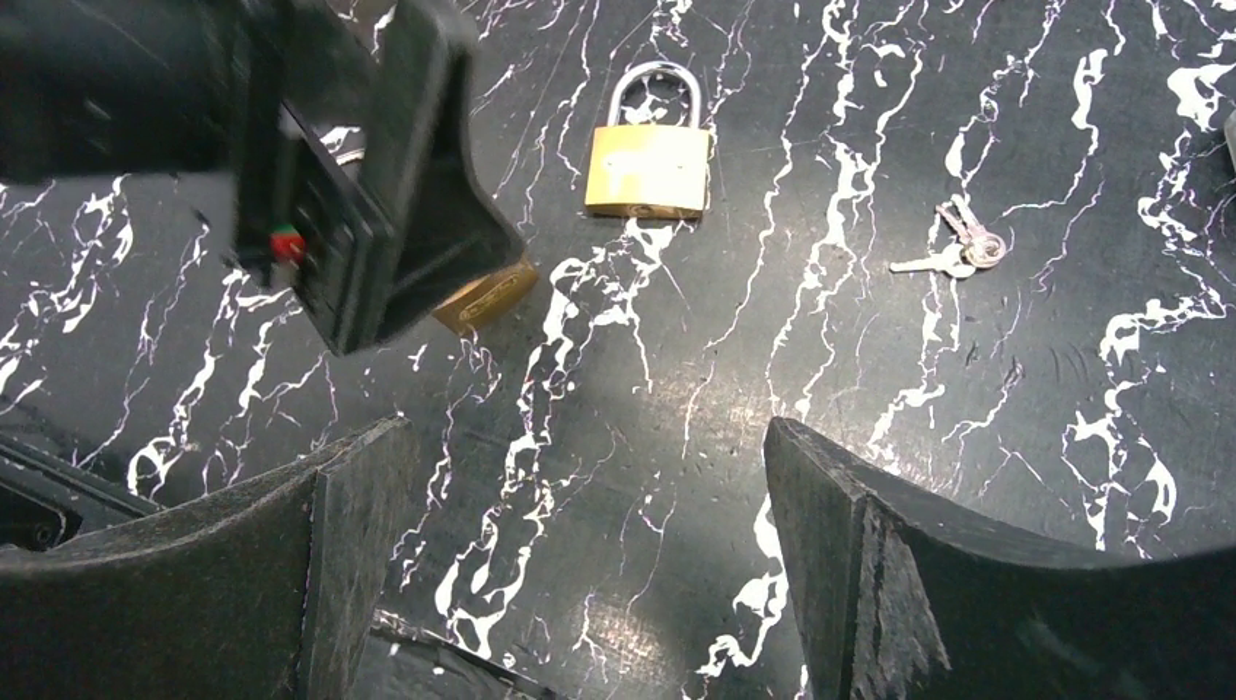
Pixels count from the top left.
1. After turning the printed photo 360 degrees, which side of the brass padlock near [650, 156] is the small silver key near [946, 263] on, right or left?
right
2. Seen from the camera, is the motion right or left when the hand shifts sideways from where the brass padlock is to where the small silver key near [946, 263] is?
right
